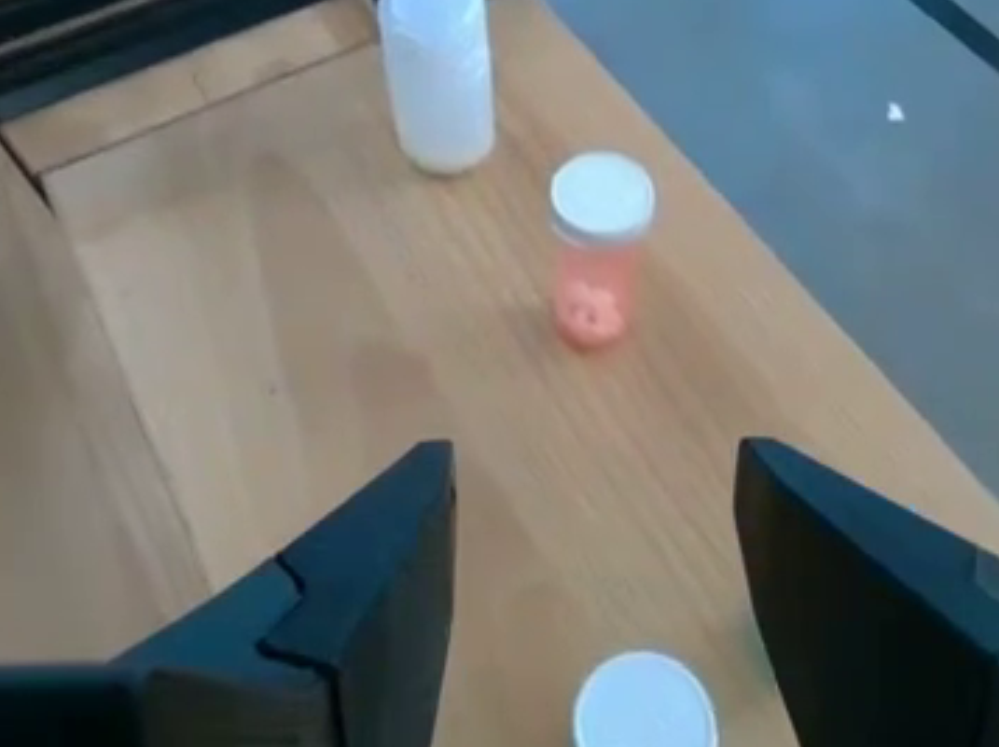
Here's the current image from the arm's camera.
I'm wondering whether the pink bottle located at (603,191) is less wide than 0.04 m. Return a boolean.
true
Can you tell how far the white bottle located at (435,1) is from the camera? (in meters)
around 0.268 m
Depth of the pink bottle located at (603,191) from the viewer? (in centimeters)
around 23.1 cm
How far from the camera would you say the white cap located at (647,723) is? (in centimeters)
around 16.4 cm
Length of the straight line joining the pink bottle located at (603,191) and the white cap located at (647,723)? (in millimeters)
around 126 mm
